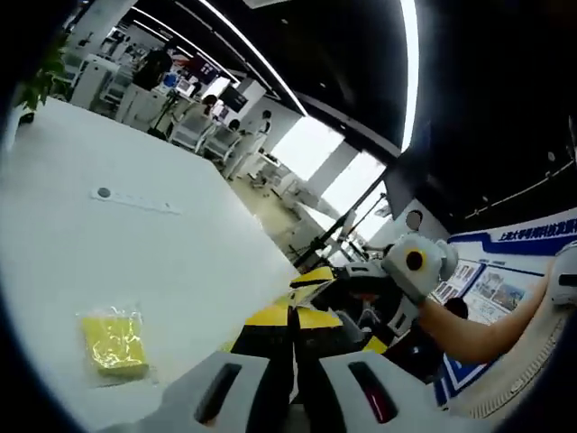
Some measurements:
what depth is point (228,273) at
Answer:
48.5 cm
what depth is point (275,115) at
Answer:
590.3 cm
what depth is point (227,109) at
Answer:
323.9 cm
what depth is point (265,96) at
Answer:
614.2 cm
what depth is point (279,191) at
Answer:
545.4 cm
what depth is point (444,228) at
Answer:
373.0 cm
